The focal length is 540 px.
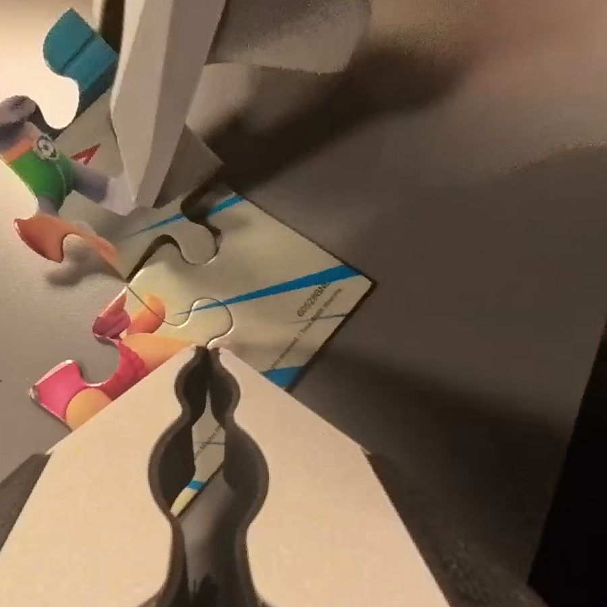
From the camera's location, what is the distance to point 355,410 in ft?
0.49

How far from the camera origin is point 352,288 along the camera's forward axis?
165 mm

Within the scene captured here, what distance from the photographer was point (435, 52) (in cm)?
20.5

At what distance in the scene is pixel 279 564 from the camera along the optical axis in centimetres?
7.0

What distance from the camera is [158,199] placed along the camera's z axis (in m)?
0.17

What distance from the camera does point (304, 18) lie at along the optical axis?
0.489ft

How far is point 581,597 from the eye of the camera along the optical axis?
22.8cm
